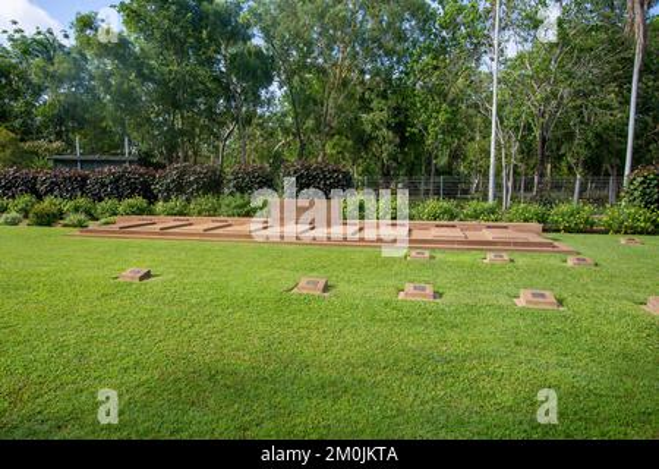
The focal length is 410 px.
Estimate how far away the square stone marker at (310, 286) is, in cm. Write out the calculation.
Edge pixels: (296, 284), (326, 286)
Real size across the line of sight ~ 37.6 cm
Apparent size = sqrt((326 - 296)**2 + (286 - 284)**2) = 30 px
Distance = focal length * real size / apparent size = 410 * 37.6 / 30 = 513.9 cm
